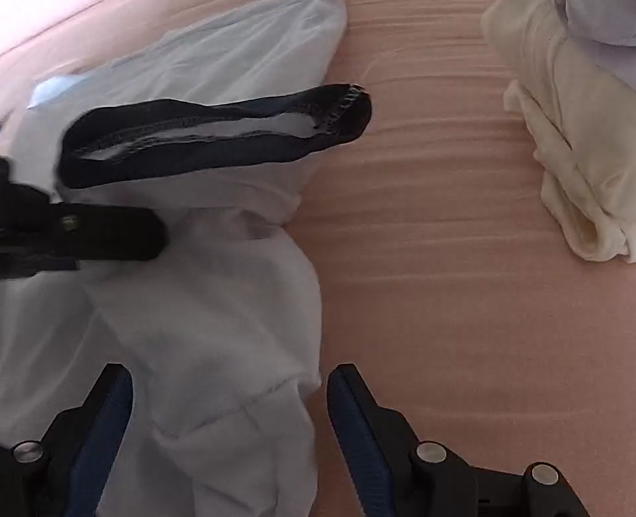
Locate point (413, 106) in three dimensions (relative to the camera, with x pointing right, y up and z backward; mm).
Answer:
(54, 80, -207)

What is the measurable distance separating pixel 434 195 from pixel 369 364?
0.252 feet

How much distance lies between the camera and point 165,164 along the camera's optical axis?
12.1cm

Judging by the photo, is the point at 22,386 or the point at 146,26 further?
the point at 146,26

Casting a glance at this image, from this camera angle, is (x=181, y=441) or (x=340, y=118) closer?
(x=181, y=441)

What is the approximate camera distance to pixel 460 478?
69 millimetres

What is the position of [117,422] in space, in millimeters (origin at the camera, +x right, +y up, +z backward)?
(-47, -41, -86)

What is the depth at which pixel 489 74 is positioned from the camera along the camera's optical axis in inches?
8.36

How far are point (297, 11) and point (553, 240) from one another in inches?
9.90

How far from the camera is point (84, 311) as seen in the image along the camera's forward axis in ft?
0.50

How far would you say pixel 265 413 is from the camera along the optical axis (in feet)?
0.36

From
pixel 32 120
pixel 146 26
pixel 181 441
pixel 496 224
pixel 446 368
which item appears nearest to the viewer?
pixel 181 441

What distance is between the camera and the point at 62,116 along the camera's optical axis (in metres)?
0.29

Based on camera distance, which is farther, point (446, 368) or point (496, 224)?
point (496, 224)

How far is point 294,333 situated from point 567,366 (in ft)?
0.31

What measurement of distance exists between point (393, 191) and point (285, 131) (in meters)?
0.06

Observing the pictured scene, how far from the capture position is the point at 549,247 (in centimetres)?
14.2

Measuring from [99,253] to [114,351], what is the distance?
0.133ft

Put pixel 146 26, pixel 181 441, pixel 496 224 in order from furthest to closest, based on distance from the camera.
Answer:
pixel 146 26 → pixel 496 224 → pixel 181 441

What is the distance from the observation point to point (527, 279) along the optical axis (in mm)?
138

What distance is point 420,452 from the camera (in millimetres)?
76

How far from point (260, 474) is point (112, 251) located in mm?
88

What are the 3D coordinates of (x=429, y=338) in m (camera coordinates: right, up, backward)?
(0.039, -0.027, -0.137)
